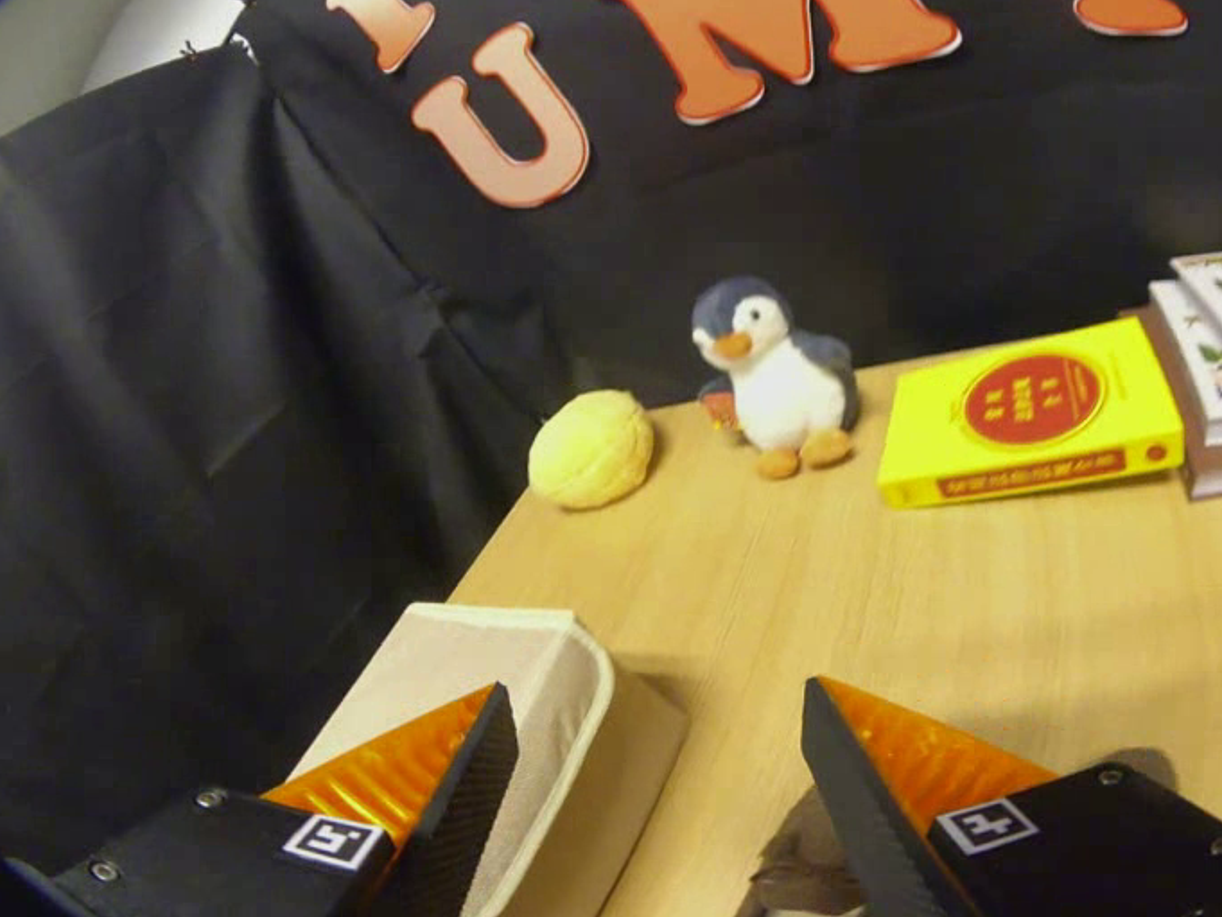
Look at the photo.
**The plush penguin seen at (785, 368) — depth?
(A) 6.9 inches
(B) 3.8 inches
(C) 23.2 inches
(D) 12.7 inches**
(C)

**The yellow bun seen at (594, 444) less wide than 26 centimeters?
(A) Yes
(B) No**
(A)

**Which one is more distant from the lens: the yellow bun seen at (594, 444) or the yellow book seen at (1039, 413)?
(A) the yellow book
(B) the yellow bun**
(B)

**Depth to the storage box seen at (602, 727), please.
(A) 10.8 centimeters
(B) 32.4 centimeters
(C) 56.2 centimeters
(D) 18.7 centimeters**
(B)

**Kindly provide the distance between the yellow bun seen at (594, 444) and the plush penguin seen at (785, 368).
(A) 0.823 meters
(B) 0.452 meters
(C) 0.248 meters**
(C)

